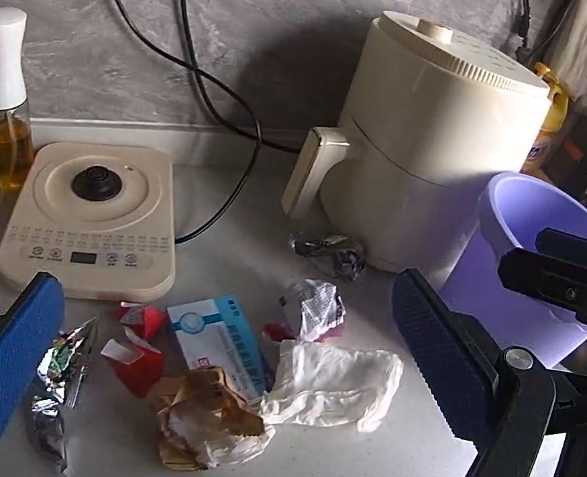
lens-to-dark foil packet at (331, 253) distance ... 0.429 m.
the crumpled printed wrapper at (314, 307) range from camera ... 0.349 m.
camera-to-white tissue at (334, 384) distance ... 0.319 m.
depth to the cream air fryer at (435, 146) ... 0.367 m.
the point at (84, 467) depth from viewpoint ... 0.241 m.
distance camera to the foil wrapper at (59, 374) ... 0.248 m.
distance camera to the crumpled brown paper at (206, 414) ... 0.263 m.
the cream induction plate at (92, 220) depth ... 0.379 m.
